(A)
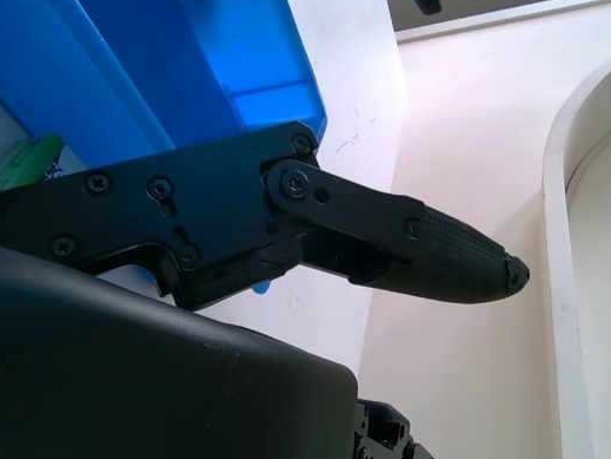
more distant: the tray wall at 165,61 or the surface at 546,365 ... The surface at 546,365.
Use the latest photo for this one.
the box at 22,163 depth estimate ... 19 centimeters.
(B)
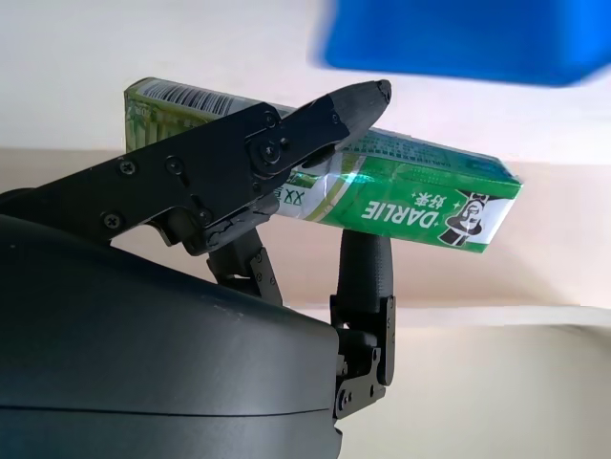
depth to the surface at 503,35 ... 22 centimeters.
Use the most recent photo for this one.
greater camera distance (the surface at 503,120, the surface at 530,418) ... The surface at 530,418.
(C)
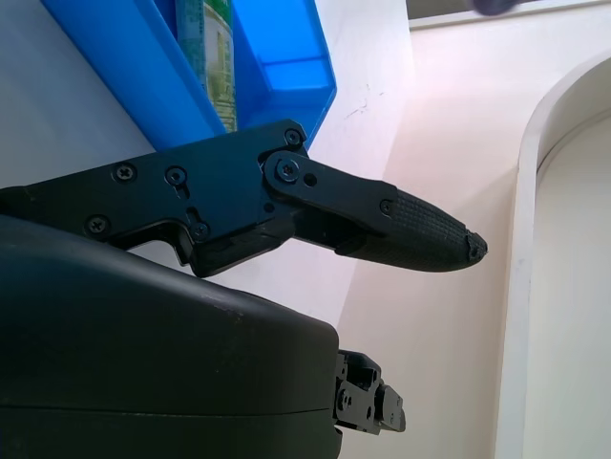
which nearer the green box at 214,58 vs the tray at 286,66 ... The green box.
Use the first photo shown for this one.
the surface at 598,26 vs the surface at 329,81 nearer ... The surface at 329,81.
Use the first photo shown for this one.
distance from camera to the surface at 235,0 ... 30 centimeters.
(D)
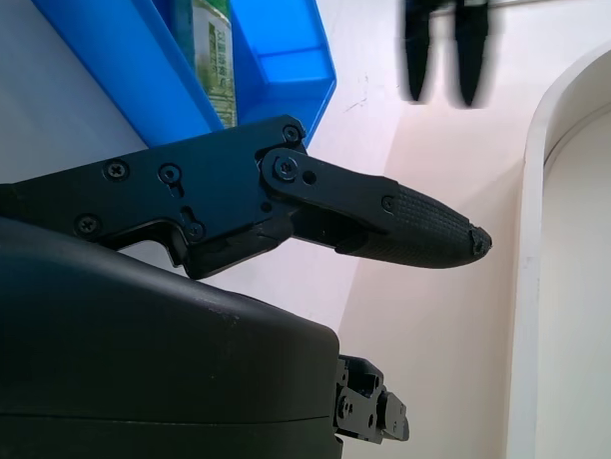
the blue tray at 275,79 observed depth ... 36 centimeters.
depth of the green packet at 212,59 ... 27 centimeters.
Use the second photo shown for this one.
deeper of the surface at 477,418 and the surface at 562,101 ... The surface at 477,418.
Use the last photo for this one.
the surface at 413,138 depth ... 118 centimeters.
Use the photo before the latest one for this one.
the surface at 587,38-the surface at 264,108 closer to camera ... The surface at 264,108.
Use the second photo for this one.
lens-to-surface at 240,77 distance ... 33 centimeters.
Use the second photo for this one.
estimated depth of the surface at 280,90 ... 36 centimeters.
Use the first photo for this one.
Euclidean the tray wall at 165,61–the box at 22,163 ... 14 centimeters.
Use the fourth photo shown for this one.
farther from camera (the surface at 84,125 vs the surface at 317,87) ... The surface at 317,87.
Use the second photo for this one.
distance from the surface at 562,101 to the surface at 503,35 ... 23 centimeters.
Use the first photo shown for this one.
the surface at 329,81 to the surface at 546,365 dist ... 68 centimeters.
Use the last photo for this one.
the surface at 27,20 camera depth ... 20 centimeters.
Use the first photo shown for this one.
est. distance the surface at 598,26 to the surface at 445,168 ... 64 centimeters.
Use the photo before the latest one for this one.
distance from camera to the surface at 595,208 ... 88 centimeters.
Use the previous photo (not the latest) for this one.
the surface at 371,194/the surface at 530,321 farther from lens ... The surface at 530,321.
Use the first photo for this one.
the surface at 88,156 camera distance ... 21 centimeters.
